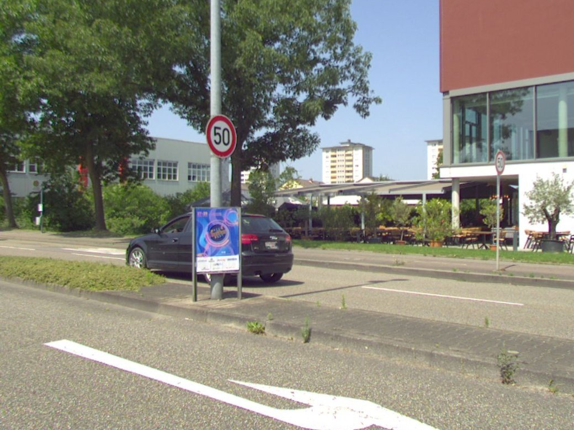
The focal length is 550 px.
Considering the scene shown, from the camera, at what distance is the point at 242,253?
761 centimetres

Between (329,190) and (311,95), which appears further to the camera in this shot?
(329,190)

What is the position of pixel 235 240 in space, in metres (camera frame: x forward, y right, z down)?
(7.62, -0.71, 0.33)

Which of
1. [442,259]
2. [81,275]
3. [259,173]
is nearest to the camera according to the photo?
[81,275]

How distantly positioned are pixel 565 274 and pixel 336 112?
11.5 meters

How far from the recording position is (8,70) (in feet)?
87.2

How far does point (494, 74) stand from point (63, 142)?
77.5 ft

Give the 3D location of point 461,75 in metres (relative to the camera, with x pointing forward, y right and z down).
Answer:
(25.65, 8.21, -6.40)

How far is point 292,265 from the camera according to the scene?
9414mm

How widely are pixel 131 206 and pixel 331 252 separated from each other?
46036 mm

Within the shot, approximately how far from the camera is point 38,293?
31.2ft

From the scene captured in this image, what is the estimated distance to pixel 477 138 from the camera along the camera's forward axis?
3235 centimetres

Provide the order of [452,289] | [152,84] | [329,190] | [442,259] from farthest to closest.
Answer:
[329,190]
[152,84]
[442,259]
[452,289]

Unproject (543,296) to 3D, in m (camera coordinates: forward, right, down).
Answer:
(10.50, 4.89, 1.50)

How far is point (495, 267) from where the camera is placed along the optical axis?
14678 mm

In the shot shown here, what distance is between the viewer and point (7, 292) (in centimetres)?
965

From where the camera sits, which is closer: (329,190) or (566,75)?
(566,75)

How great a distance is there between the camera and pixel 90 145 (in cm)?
3213

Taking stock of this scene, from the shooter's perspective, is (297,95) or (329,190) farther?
(329,190)

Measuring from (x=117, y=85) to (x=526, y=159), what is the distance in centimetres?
1740

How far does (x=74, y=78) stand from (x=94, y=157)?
10.6 metres

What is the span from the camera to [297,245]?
31.1 ft

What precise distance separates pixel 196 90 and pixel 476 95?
42.0 ft
